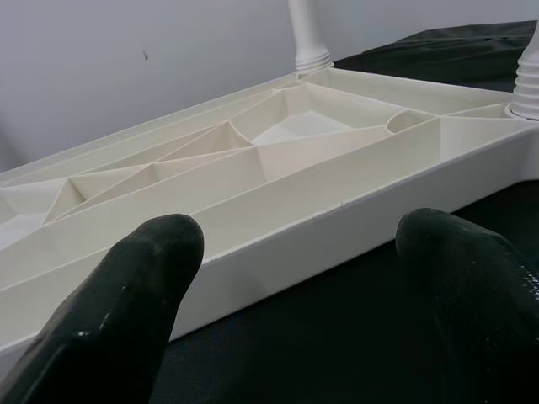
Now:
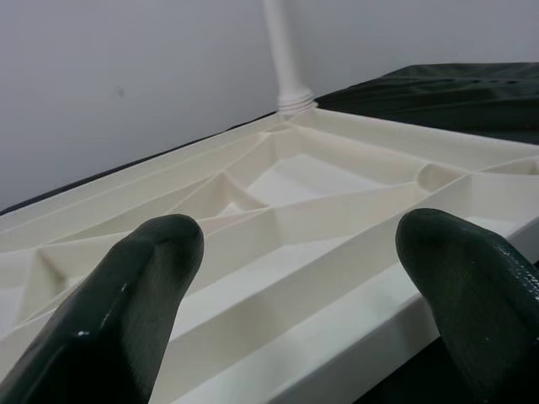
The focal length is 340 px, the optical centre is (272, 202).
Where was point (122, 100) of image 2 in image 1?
[145, 60]
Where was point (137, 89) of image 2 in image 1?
[159, 50]
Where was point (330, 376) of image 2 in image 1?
[298, 255]
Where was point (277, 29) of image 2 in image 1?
out of view
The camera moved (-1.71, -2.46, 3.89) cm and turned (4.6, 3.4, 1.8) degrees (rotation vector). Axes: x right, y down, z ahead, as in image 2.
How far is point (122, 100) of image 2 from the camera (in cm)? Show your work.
In image 1: (145, 60)
Lens distortion: small
Without the rotation = (145, 60) rotated by (-4.6, -3.4, -1.8) degrees = (122, 92)
Shift in y = 92 - 100 = -8 px, too small to triangulate
Depth: about 50.2 cm
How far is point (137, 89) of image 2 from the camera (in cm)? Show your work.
In image 1: (159, 50)
Lens distortion: small
Without the rotation = (159, 50) rotated by (-4.6, -3.4, -1.8) degrees = (136, 83)
Shift in y = 83 - 89 = -6 px, too small to triangulate
Depth: about 50.5 cm
